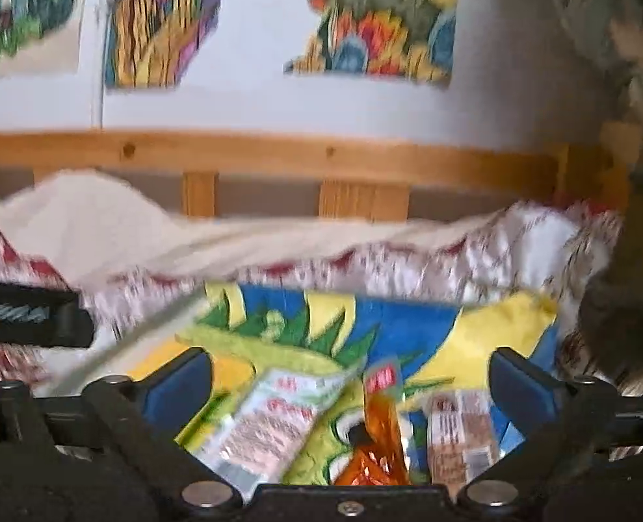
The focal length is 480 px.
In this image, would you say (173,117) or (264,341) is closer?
(264,341)

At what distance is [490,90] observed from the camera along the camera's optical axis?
0.638 metres

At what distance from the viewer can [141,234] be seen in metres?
0.588

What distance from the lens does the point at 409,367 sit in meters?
0.388

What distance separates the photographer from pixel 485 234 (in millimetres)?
537

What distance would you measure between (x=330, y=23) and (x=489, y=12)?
0.231 meters

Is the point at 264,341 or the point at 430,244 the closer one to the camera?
the point at 264,341

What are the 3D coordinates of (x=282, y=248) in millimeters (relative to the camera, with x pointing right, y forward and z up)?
(-46, 569, 14)

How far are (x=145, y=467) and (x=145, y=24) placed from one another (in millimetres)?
734

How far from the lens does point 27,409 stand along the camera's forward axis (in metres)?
0.075

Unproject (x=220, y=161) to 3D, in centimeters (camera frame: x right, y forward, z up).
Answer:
(-13.7, 63.3, 13.2)

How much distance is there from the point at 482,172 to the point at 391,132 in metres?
0.143

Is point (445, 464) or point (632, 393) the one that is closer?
point (445, 464)

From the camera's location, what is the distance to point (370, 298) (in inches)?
17.77

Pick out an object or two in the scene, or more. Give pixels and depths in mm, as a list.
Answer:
- orange snack bag (375, 445): 263 mm
- white snack packet (268, 422): 325 mm
- pale brown snack packet (459, 435): 251 mm
- tray (502, 328): 383 mm
- bedspread (534, 250): 446 mm

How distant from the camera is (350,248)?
0.541 meters

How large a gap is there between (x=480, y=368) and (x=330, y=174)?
346mm

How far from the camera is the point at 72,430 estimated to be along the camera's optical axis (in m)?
0.079
